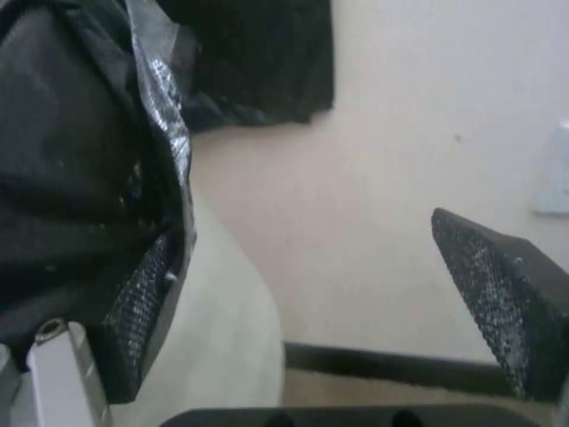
closer: pixel (223, 209) or pixel (496, 18): pixel (496, 18)
pixel (334, 201)/pixel (292, 90) farther from lens: pixel (334, 201)
lens-to-pixel (475, 156) distance (centimetres): 38.8
point-to-point distance pixel (475, 156)–pixel (223, 209) (centimetres): 38.3
pixel (409, 64) distance to camera (centimetres): 34.7
point-to-point distance pixel (414, 114)–pixel (292, 90) (centimetres): 16.1
pixel (414, 114) camera range (centimetres): 37.3
pixel (334, 201) / pixel (409, 64) distance (centimetres): 17.9
